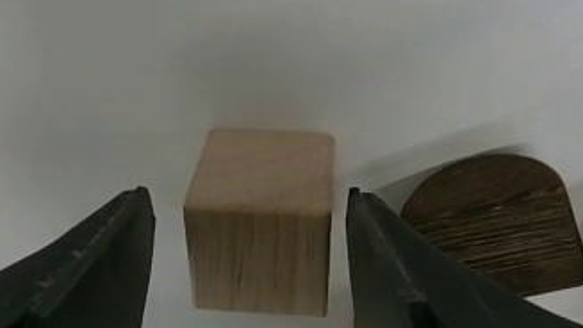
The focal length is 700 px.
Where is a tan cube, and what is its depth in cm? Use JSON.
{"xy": [266, 221], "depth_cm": 13.7}
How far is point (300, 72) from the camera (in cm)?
15.3
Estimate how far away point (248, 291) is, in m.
0.146
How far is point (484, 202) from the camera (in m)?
0.145
